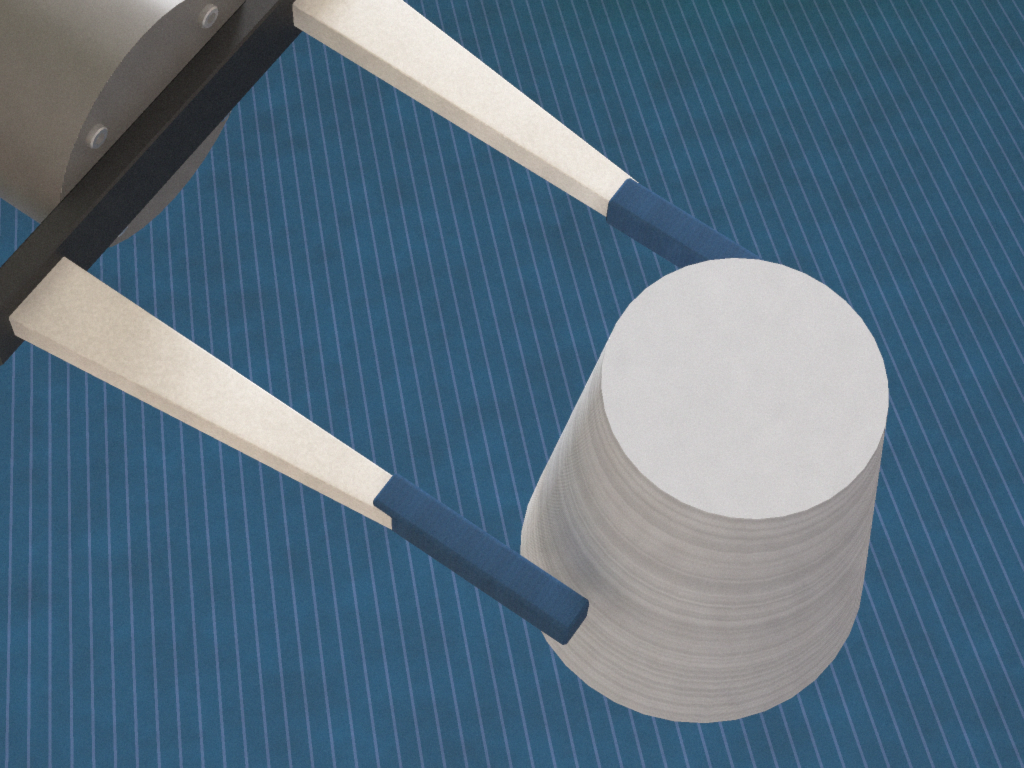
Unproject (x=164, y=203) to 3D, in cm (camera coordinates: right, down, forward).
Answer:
(-7.3, -3.8, 46.8)

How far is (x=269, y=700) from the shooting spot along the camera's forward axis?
177.9 centimetres

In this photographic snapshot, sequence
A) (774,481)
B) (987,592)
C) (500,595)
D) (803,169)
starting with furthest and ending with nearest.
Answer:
(803,169) > (987,592) > (500,595) > (774,481)

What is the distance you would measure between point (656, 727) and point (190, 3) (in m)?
1.38

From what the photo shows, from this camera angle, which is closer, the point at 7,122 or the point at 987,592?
the point at 7,122

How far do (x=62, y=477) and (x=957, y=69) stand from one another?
1073 millimetres

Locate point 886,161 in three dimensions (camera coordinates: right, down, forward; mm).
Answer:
(386, -229, 2293)

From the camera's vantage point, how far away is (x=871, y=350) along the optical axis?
1.255ft

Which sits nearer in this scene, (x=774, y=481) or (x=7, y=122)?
(x=774, y=481)

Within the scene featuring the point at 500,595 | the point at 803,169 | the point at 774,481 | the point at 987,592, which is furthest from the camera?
the point at 803,169

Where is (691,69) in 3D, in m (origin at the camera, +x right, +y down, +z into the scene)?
(0.196, -0.343, 2.427)

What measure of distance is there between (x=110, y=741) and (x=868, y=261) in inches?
34.77

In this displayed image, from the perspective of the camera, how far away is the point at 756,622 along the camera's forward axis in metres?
0.40

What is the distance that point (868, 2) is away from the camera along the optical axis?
2.52m

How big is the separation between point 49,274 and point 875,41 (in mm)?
2123

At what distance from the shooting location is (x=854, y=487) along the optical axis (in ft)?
1.23

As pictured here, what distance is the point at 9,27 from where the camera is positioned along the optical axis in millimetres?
420

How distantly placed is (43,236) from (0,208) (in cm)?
190.6

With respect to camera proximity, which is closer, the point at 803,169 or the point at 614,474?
the point at 614,474

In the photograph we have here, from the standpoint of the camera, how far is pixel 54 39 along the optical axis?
418 mm

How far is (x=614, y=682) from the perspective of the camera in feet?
1.42

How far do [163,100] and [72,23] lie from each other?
26 mm

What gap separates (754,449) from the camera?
0.37 m
